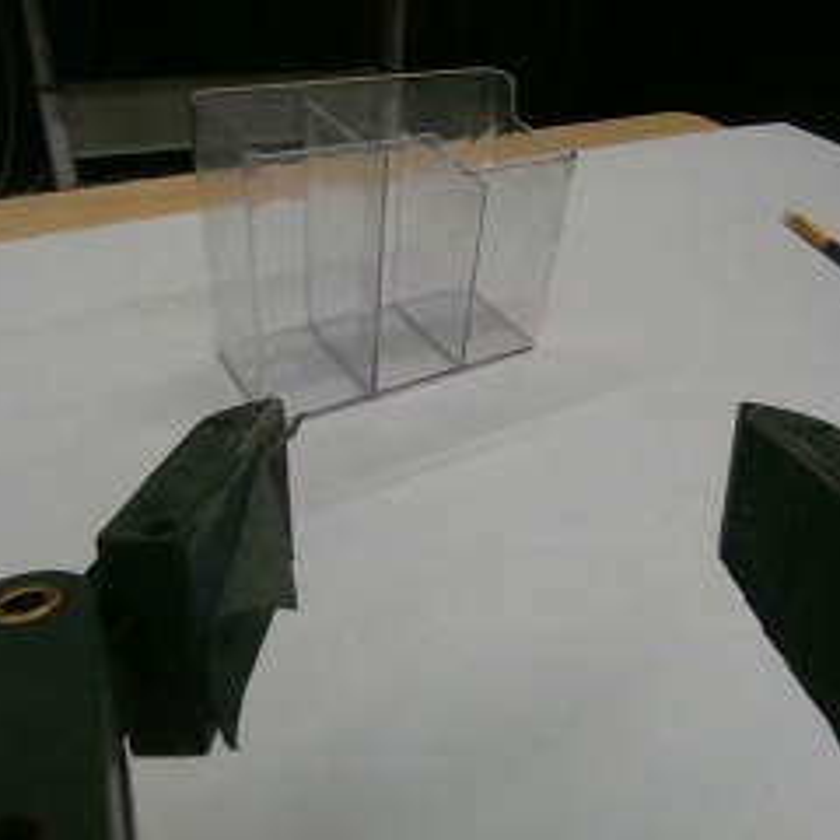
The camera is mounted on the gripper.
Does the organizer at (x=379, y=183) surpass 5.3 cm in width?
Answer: Yep
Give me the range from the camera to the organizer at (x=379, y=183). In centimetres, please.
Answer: 23.9 cm
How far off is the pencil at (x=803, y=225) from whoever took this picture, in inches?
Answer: 18.2 in
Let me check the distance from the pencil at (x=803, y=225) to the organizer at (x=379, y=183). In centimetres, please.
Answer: 33.2 cm
